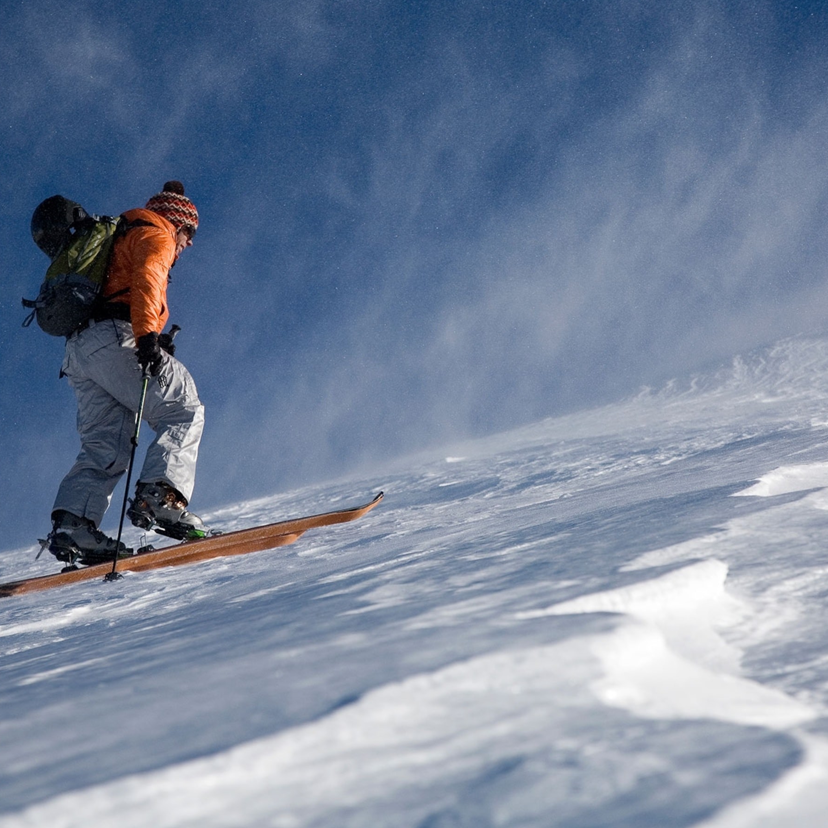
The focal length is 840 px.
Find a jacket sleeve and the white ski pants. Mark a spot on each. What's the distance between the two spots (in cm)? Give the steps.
Jacket sleeve: pixel (148, 276), depth ≈ 363.7 cm
White ski pants: pixel (117, 413), depth ≈ 389.2 cm
Gap in the image plane ≈ 65.2 cm
Depth gap = 389.2 − 363.7 = 25.5 cm
Total distance = √(gap in the image plane² + depth gap²) = √(65.2² + 25.5²) = 70.0 cm
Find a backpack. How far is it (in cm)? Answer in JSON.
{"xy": [70, 264], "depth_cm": 371.0}
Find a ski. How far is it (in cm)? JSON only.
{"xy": [155, 556], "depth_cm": 380.3}
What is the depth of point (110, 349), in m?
3.763
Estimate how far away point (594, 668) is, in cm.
148.0
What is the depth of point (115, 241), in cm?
379.8
